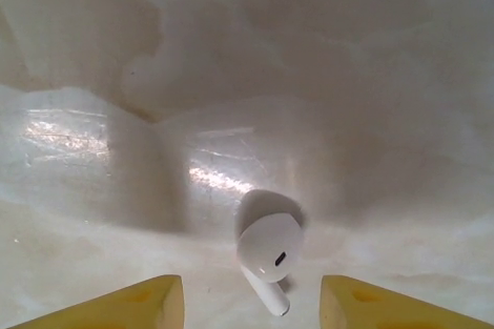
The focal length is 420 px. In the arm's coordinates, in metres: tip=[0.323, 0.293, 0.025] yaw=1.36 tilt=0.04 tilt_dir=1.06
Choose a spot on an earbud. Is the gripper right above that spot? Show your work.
Earbud: pixel (269, 245)
Where the gripper would land: (251, 272)
Error right in the picture ≈ 0.004 m
Error up in the picture ≈ 0.007 m
Picture right, in the arm's axes = (cos(yaw), sin(yaw)) = (cos(1.36), sin(1.36)) = (0.209, 0.978)
Picture up, in the arm's axes = (-sin(yaw), cos(yaw)) = (-0.978, 0.209)
Move = error right × picture right + error up × picture up = 0.004 × (0.209, 0.978) + 0.007 × (-0.978, 0.209) = (-0.006, 0.005) m
Target = tip + move = (0.323, 0.293) + (-0.006, 0.005) = (0.317, 0.298) m
Distance to move = √((-0.006)² + 0.005²) = 0.008 m
Lined up (within 0.02 m)? 0.008 < 0.02, so yes
